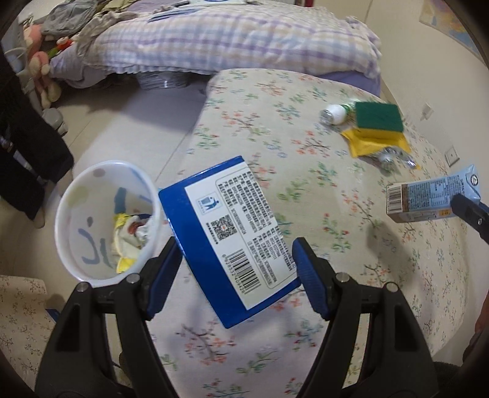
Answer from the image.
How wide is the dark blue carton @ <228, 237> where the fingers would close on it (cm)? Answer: It measures about 5.6 centimetres.
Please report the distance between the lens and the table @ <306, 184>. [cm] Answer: It's roughly 22.5 centimetres from the lens.
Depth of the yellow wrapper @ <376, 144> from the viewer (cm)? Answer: 23.1 centimetres, roughly.
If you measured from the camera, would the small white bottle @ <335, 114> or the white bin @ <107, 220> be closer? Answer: Closer: the small white bottle
